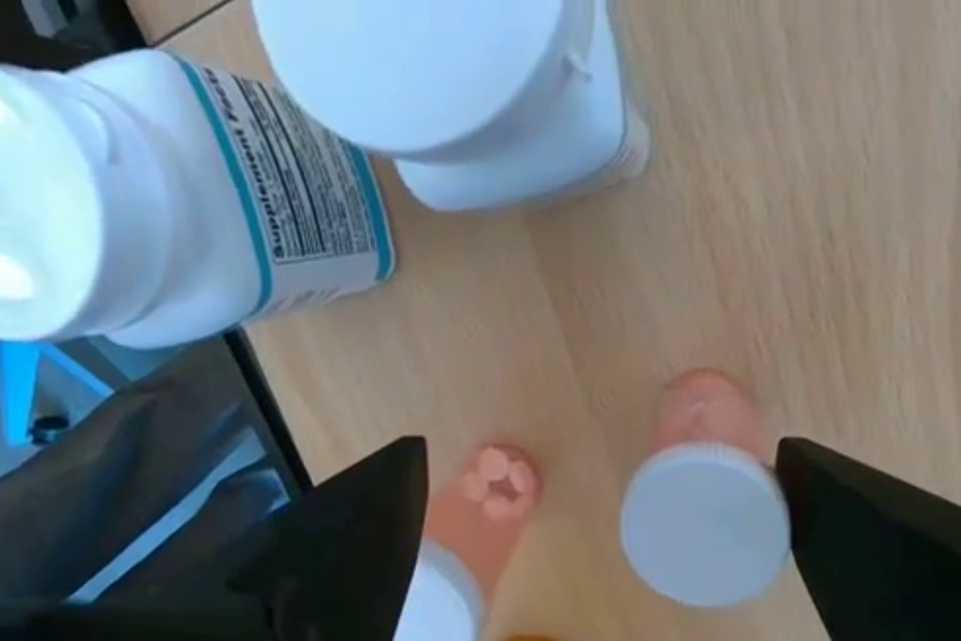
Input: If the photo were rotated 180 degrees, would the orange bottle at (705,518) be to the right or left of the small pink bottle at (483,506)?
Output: Left.
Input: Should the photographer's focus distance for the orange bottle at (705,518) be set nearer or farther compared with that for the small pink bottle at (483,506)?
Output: Nearer.
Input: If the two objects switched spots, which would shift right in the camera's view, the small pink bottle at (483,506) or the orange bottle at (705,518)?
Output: The small pink bottle.
